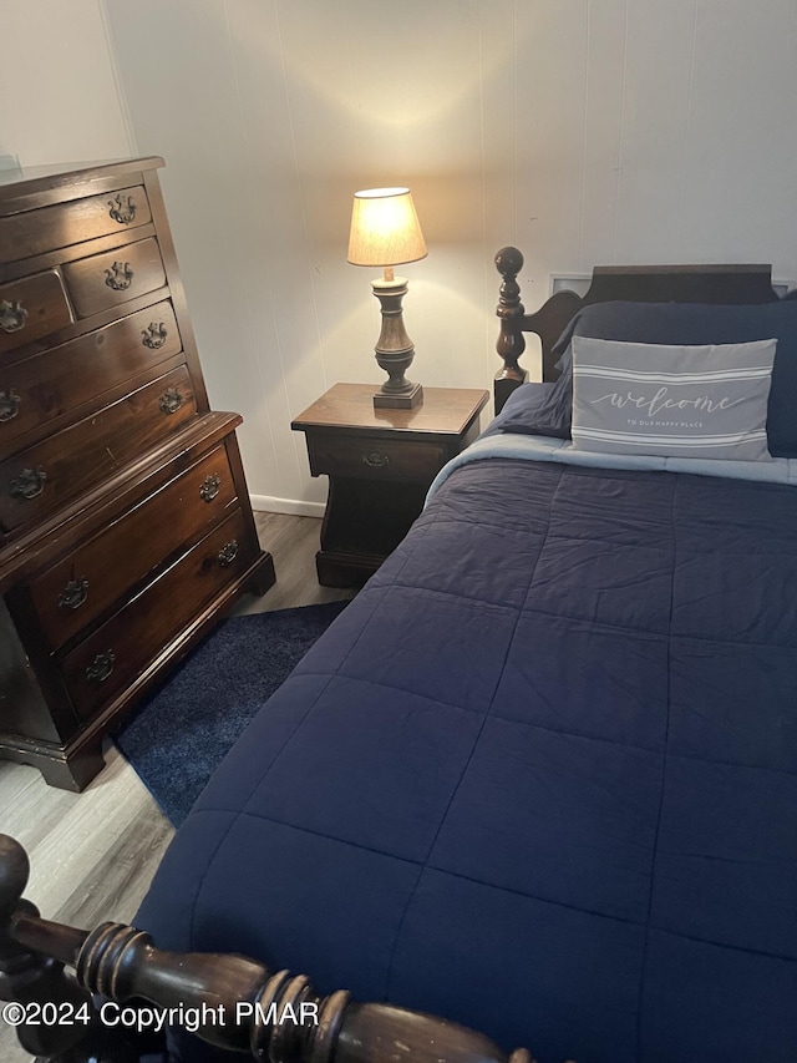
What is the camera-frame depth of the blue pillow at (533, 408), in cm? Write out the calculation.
Edge pixels: (484, 433), (569, 433)
Physical size parallel to the image plane: about 22.7 cm
Size in the image = 569 - 484 = 85 px
Focal length: about 770 px
Distance from the camera = focal length * physical size / size in the image = 770 * 22.7 / 85 = 205.6 cm
